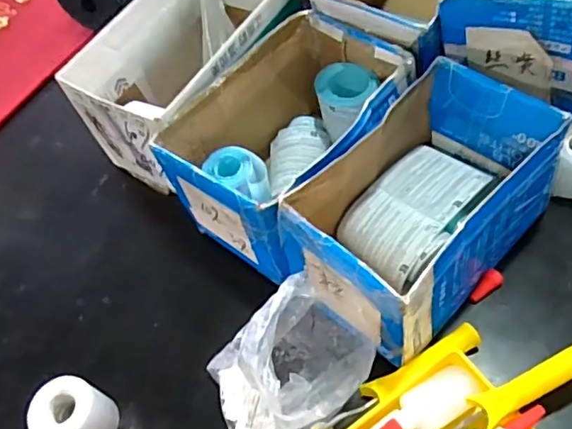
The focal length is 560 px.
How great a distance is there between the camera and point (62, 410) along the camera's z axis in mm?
572

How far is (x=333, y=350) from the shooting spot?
1.865ft

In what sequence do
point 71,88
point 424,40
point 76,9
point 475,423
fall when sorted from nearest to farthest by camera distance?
1. point 475,423
2. point 424,40
3. point 71,88
4. point 76,9

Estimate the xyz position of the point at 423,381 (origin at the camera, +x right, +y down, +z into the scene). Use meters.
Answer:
(0.136, 0.164, 0.539)

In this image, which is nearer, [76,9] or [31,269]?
[31,269]

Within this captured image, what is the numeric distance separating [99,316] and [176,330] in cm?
10.2

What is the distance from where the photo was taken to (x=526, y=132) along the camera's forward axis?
57.1cm

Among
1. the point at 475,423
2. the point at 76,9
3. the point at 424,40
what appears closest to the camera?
the point at 475,423

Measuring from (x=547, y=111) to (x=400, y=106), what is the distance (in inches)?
5.76

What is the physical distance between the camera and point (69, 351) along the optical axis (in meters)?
0.668

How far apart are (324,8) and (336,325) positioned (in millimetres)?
358

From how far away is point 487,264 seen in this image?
0.598 meters

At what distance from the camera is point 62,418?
0.570 metres

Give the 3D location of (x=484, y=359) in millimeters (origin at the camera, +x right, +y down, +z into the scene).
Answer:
(210, 153, 574)

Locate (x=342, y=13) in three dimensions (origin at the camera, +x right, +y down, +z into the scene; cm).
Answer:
(6.5, -22.8, 64.4)

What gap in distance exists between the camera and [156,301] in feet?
2.244

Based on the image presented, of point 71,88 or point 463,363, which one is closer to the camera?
point 463,363

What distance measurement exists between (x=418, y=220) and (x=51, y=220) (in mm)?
488

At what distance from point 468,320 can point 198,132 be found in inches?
14.54

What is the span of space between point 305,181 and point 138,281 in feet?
0.917

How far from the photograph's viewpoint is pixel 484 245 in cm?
55.9

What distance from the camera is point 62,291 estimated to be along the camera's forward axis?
712 millimetres

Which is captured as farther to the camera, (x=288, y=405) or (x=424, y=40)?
(x=424, y=40)
